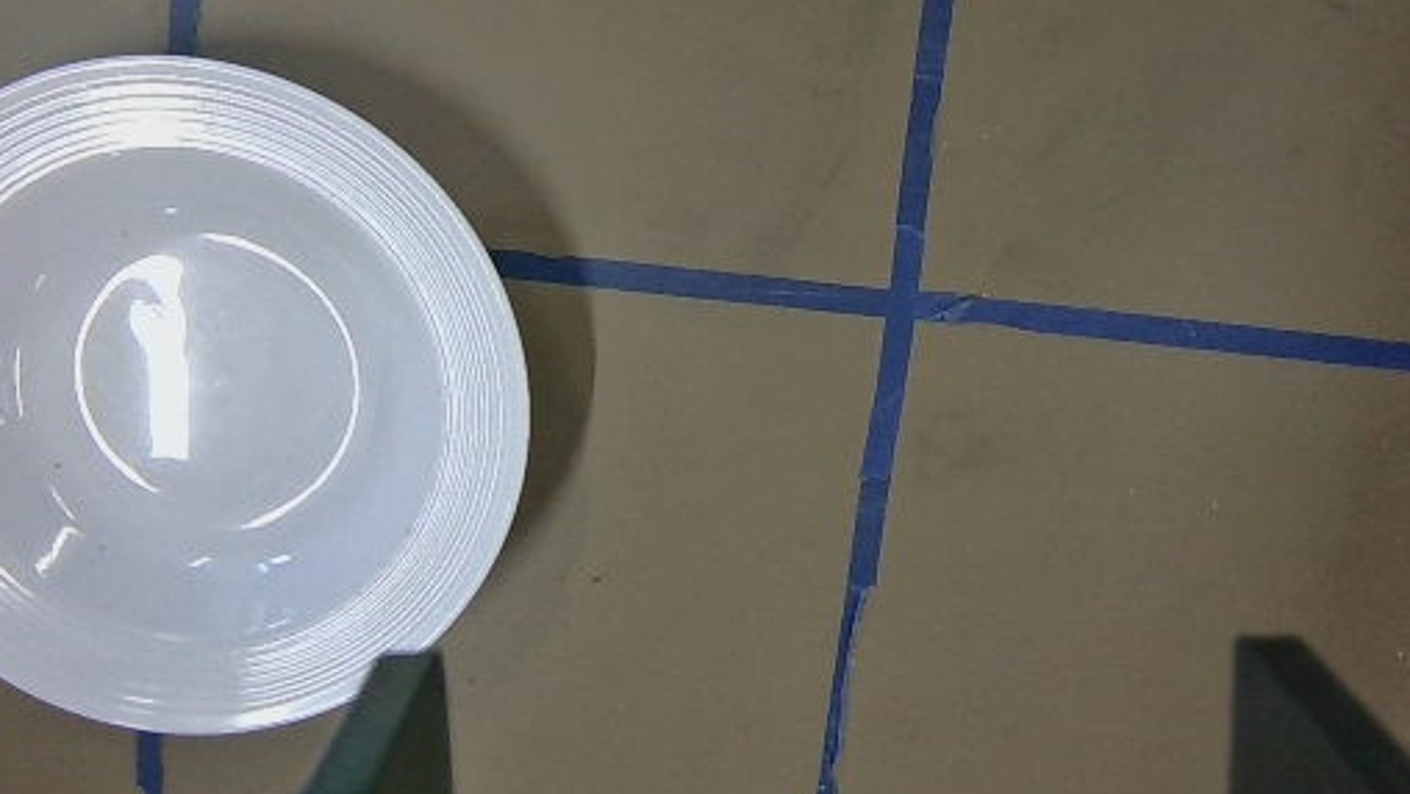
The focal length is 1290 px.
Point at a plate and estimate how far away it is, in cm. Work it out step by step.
Location: (184, 373)
Endpoints: (184, 59), (184, 731)
Size in pixels = 731 - 59 = 672 px
Real size ≈ 22.3 cm
Distance from the camera = focal length * real size / size in pixels = 1290 * 22.3 / 672 = 42.8 cm
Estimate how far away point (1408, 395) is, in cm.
44.2
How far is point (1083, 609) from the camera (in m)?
0.455
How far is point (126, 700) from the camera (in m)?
0.427
